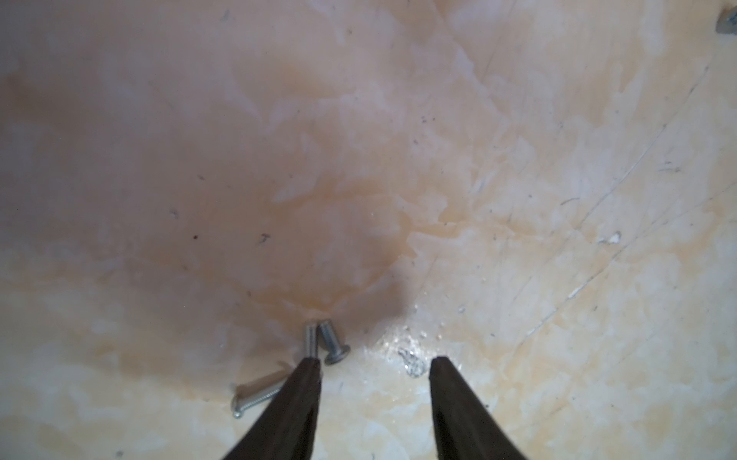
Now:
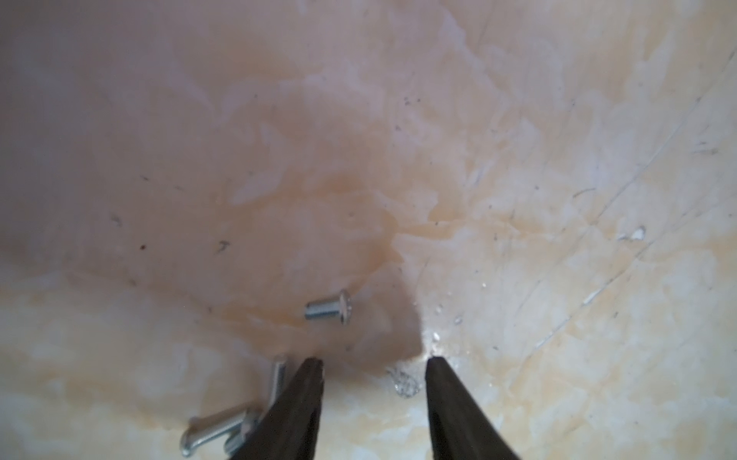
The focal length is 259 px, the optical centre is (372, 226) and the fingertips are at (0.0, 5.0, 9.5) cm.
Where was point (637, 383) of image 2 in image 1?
[613, 370]
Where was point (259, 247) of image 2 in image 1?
[295, 240]
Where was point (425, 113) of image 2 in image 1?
[438, 130]
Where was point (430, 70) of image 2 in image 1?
[444, 94]
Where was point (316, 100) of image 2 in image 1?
[349, 116]
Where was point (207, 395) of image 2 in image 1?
[242, 368]
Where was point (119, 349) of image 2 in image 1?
[169, 326]
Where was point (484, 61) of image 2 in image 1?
[488, 88]
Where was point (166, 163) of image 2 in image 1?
[220, 166]
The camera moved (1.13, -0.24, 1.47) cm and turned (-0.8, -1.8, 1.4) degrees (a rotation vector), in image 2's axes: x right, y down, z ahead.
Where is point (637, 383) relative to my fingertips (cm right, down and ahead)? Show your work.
Same point in image 1: (613, 370)
Lens distortion: small
With the camera's turn undone = (613, 370) rotated by (0.8, 1.8, -1.4) degrees = (630, 363)
Parallax in y = 363 - 383 = -20 px
Pixels from centre = 363 - 226 = 137 px
Depth = (focal length × move down - pixels from centre × move ahead) / parallax = (259 × (-0.24) - 137 × 1.47) / (-20) = (-62.16 - 201.39) / (-20) = -263.55 / (-20) = 13.2 cm
Right of the camera ≈ 13.6 cm
Down from the camera ≈ 7.5 cm
Offset = (right, down, depth) - fingertips = (13.6, 7.5, 13.2) - (0.0, 5.0, 9.5) = (13.6, 2.5, 3.7) cm
Between the fingers? no
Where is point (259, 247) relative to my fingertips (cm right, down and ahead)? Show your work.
Same point in image 1: (295, 240)
Lens distortion: small
With the camera's turn undone = (295, 240) rotated by (0.8, 1.8, -1.4) degrees = (304, 238)
Parallax in x = 304 - 259 = 45 px
Pixels from centre = 304 - 372 = -68 px
Depth = (focal length × move right - pixels from centre × move ahead) / parallax = (259 × 1.13 - (-68) × 1.47) / 45 = (292.67 - (-99.96)) / 45 = 392.63 / 45 = 8.7 cm
Right of the camera = (x - centre x) × depth / focal length = (259 - 372) × 8.7 / 259 = -3.8 cm
Down from the camera = (y - centre y) × depth / focal length = (247 - 226) × 8.7 / 259 = 0.7 cm
Offset = (right, down, depth) - fingertips = (-3.8, 0.7, 8.7) - (0.0, 5.0, 9.5) = (-3.8, -4.3, -0.8) cm
Between the fingers? no
